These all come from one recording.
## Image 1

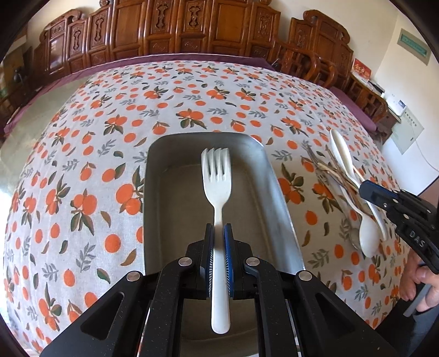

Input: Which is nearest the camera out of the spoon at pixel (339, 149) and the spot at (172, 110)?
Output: The spoon at pixel (339, 149).
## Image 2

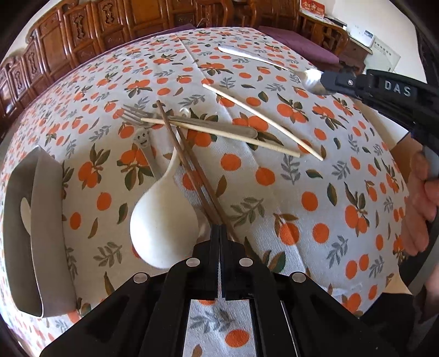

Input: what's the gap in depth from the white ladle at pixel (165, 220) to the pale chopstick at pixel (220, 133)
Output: 73 mm.
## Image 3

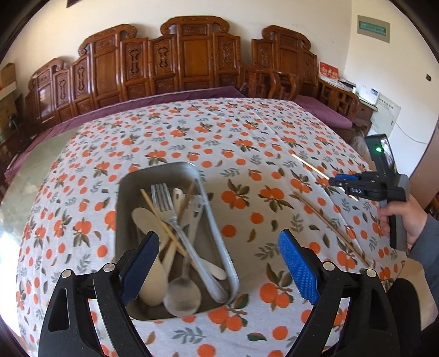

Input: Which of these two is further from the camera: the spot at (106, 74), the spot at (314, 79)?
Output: The spot at (314, 79).
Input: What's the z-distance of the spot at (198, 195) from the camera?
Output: 244 mm.
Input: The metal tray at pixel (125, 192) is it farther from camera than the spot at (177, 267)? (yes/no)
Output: Yes.
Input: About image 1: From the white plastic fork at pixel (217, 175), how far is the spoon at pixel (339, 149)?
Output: 153 mm.
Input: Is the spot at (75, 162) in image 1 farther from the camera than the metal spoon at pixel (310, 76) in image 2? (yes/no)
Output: Yes.
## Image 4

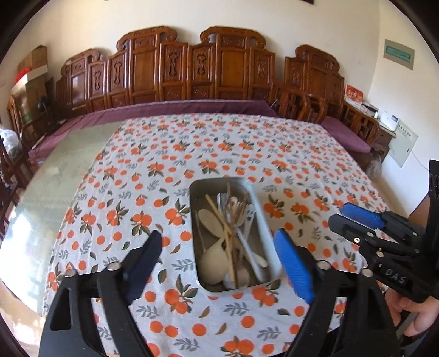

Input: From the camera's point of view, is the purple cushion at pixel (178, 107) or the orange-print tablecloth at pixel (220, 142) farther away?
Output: The purple cushion.
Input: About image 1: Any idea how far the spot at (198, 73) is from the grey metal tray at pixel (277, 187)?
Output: 409 mm.
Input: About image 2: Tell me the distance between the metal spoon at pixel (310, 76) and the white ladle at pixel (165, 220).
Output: 190 mm.
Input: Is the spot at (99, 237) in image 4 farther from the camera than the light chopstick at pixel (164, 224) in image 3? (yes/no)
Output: Yes.
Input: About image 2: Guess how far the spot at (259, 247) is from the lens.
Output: 138 mm.
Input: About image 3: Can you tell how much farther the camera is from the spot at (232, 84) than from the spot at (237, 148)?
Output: 777 mm.
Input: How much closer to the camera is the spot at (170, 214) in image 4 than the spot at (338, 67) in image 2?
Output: 338 mm.
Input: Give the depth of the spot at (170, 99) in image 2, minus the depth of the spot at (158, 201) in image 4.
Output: -142 mm.
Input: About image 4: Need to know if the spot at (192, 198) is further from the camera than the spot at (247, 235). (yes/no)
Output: Yes.
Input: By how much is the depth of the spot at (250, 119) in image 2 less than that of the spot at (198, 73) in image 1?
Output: 194 mm.
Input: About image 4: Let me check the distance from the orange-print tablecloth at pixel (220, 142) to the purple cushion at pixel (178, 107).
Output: 719 mm.
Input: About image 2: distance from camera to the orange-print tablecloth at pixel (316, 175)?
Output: 168 mm.
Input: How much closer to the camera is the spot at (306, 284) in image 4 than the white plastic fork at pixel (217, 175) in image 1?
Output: 85 mm.
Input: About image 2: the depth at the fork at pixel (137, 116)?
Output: 197 mm.
